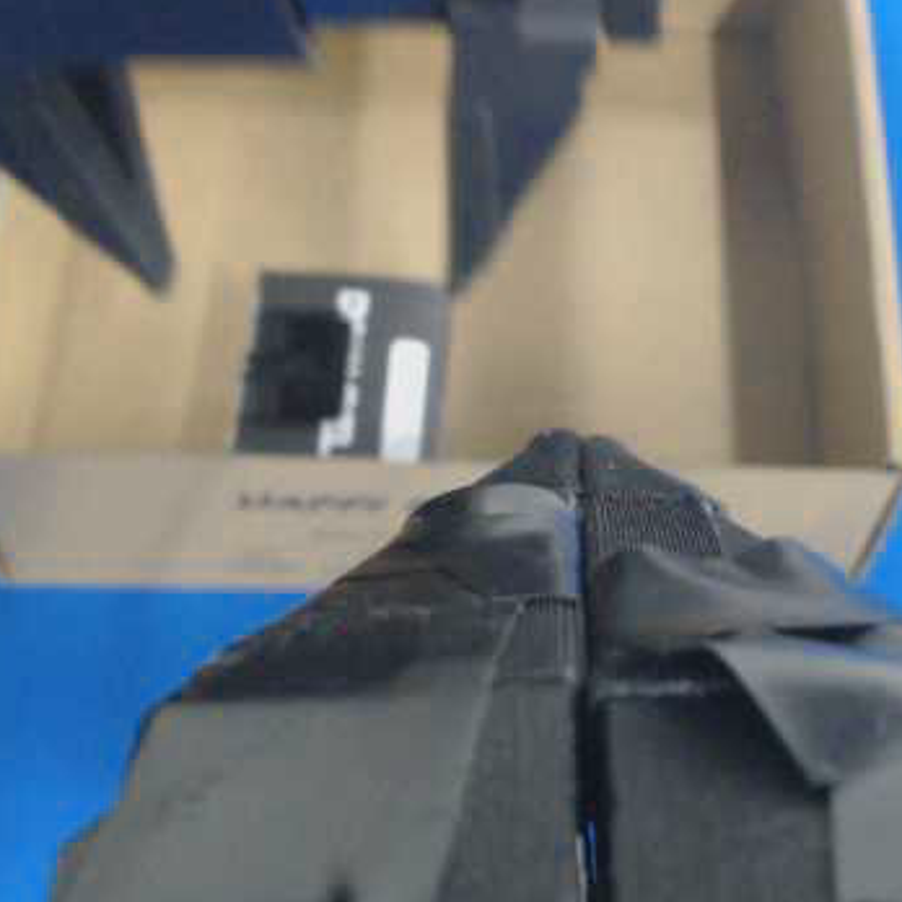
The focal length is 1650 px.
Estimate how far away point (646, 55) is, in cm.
48.9
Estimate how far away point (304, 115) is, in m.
0.464
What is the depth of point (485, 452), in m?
0.412
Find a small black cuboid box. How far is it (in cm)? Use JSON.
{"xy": [346, 369], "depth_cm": 40.2}
